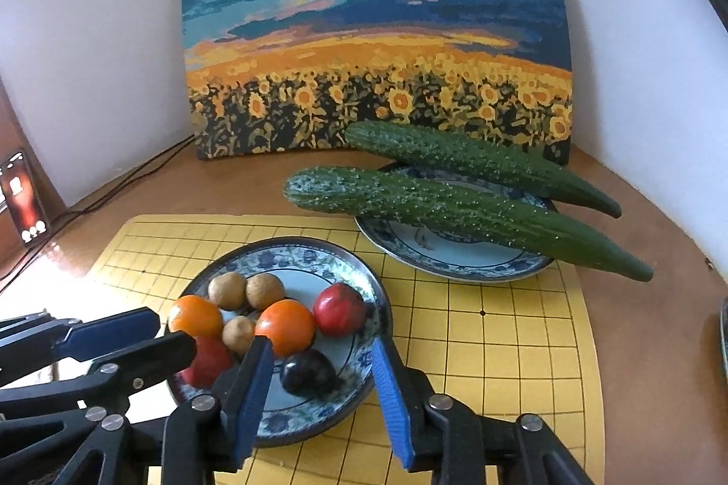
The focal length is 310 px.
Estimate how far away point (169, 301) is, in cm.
23.0
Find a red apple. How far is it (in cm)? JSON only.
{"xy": [339, 310], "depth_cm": 16.7}
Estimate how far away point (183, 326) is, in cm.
17.1
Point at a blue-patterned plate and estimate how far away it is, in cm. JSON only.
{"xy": [305, 264], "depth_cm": 22.6}
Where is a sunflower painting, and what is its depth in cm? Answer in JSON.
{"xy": [313, 30], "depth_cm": 28.4}
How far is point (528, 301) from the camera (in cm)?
18.1
